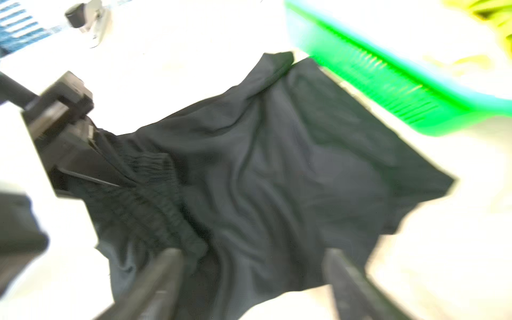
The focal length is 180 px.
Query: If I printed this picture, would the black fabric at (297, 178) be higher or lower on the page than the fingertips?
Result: higher
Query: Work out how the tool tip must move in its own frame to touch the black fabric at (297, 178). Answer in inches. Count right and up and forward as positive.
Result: +2.2, -1.4, +5.2
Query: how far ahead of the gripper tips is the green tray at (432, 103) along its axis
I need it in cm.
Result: 14.2
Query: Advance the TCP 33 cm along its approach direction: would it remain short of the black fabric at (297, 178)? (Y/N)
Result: N
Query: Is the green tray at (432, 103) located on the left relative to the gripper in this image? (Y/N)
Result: N
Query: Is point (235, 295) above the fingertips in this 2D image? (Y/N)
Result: N
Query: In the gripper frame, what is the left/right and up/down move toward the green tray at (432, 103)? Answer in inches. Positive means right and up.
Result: +7.8, +2.0
